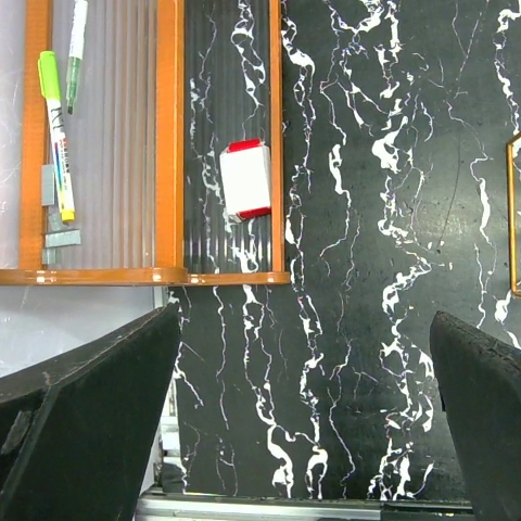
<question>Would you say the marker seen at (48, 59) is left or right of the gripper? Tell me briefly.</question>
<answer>Left, as far as I can tell.</answer>
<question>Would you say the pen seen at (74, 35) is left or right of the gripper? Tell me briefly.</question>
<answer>Left, as far as I can tell.</answer>
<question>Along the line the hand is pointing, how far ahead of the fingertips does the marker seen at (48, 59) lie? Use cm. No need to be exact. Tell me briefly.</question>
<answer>Still 26 centimeters.</answer>
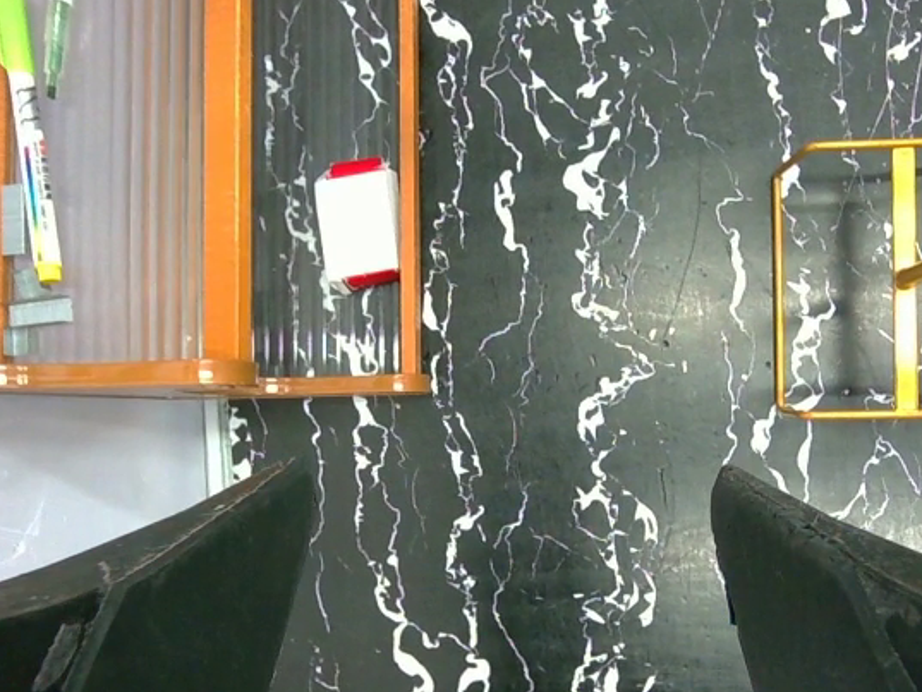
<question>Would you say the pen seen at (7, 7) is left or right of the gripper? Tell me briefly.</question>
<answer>Left, as far as I can tell.</answer>
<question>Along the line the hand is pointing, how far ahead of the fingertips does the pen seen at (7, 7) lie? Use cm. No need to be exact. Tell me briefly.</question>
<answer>Still 25 centimeters.</answer>
